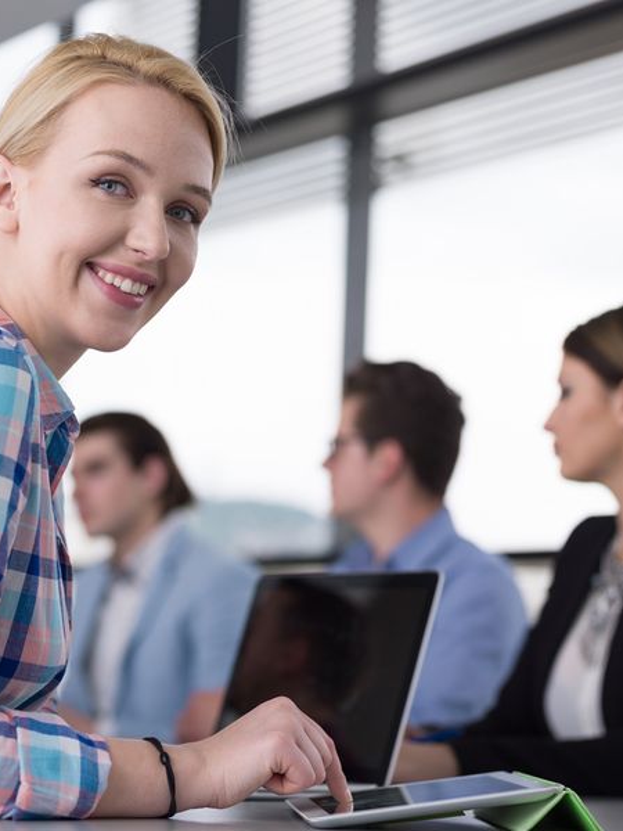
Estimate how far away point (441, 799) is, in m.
1.184
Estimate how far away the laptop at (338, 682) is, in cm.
183.7
